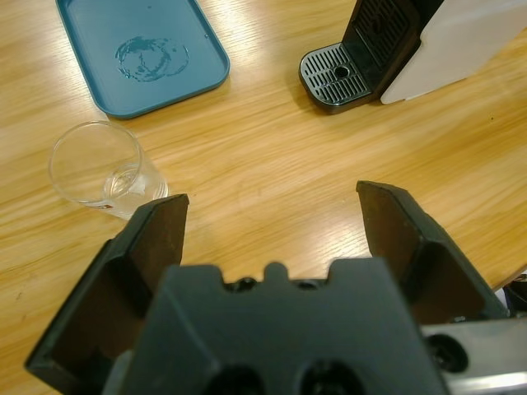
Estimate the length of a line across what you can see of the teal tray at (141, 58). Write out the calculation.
True size ≈ 17.1 cm
Edge pixels: (79, 64), (206, 19)
Size in pixels = √((206 - 79)² + (64 - 19)²) = 135 px
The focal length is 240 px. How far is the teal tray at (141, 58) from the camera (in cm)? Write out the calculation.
Depth = focal length × true size / size in pixels = 240 × 17.1 / 135 = 30.4 cm
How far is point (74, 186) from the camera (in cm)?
26.1
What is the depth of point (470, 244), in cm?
30.7
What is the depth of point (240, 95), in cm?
31.7
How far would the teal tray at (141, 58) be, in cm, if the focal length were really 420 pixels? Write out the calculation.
Depth = focal length × true size / size in pixels = 420 × 17.1 / 135 = 53.2 cm
